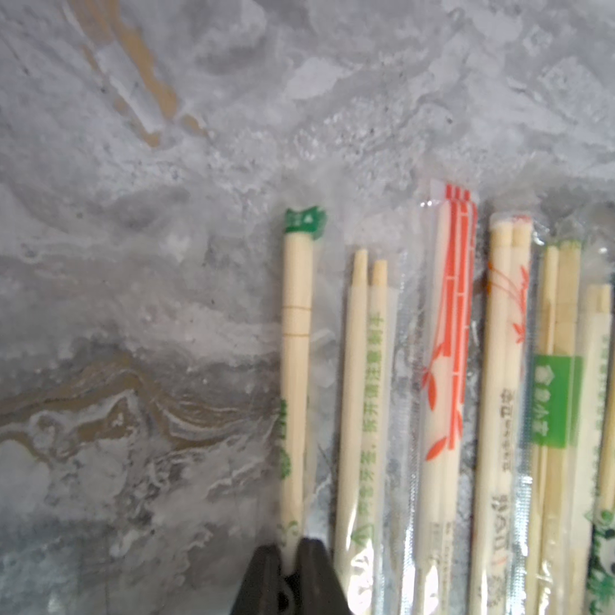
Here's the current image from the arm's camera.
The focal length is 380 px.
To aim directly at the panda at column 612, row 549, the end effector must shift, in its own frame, down.
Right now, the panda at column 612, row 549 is 114 millimetres from the gripper tips.
